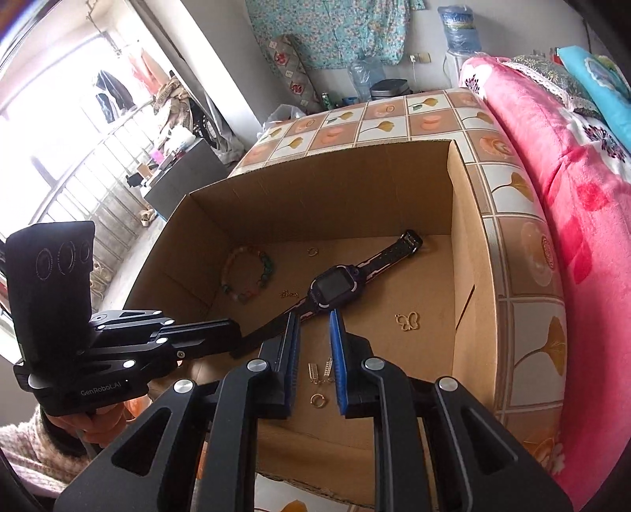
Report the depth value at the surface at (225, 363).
roughly 24.6 centimeters
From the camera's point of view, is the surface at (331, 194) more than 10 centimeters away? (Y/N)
Y
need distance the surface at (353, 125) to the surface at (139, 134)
roughly 258.1 centimeters
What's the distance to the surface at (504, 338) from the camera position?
roughly 15.0 centimeters
